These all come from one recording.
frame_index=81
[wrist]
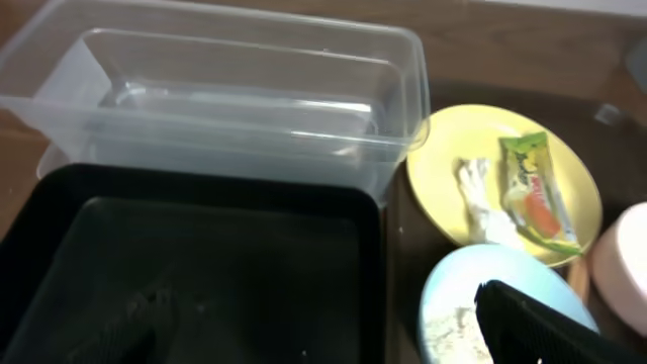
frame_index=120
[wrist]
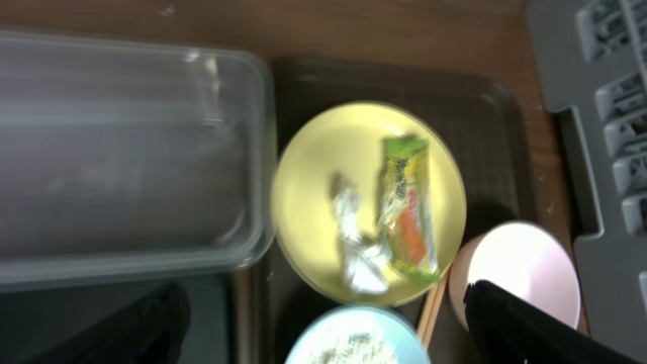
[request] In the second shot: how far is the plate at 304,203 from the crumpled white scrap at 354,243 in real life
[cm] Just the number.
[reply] 5.7
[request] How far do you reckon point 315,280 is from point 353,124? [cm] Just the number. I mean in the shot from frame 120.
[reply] 14.9
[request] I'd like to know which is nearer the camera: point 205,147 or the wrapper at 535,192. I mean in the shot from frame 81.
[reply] point 205,147
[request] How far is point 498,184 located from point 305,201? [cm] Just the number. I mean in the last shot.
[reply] 21.8
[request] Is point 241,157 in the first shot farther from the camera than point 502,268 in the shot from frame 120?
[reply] no
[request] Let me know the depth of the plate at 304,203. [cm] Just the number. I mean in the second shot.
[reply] 30.1
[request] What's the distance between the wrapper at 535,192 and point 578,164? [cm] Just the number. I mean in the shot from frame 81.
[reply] 6.2
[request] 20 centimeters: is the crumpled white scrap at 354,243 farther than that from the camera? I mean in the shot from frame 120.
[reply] yes
